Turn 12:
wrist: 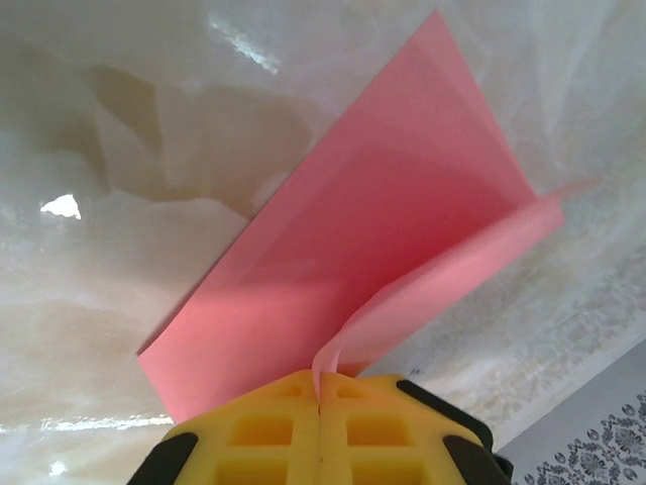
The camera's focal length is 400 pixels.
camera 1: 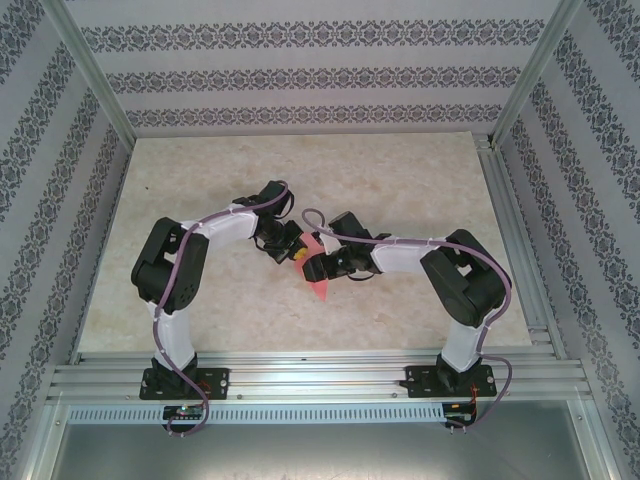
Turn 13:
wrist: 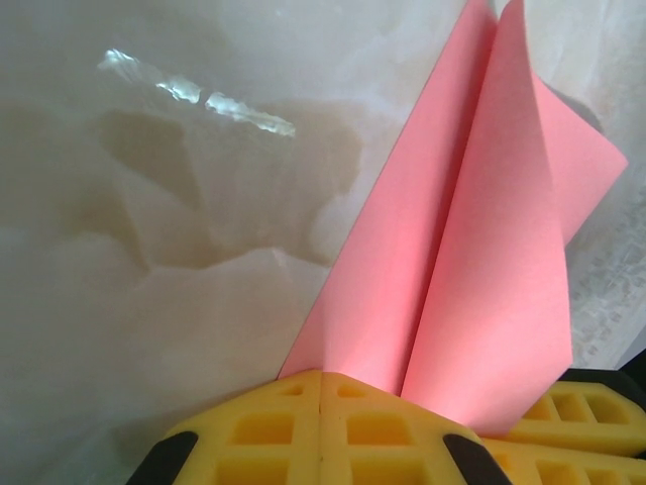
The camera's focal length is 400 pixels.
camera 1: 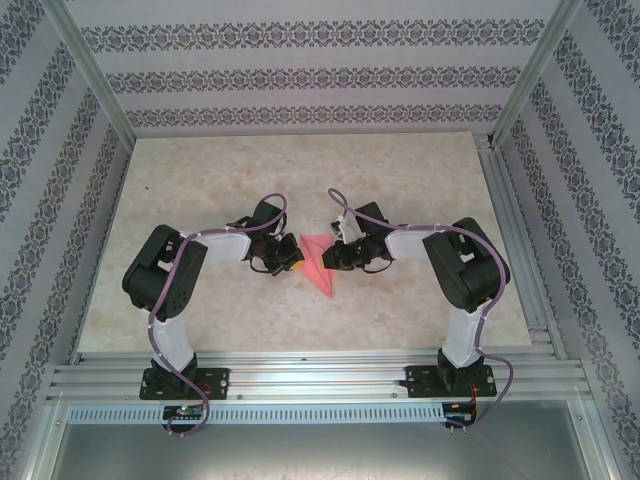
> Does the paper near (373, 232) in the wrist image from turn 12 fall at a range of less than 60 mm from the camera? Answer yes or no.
no
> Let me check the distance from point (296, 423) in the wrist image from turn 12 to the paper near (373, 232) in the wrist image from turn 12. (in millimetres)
Estimated: 56 mm.
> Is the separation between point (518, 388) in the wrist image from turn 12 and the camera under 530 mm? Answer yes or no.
yes
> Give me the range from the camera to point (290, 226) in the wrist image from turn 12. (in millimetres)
94 mm, roughly.
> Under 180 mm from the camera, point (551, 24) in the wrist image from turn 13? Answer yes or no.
yes
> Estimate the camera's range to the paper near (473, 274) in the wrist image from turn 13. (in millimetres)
Roughly 90 mm.
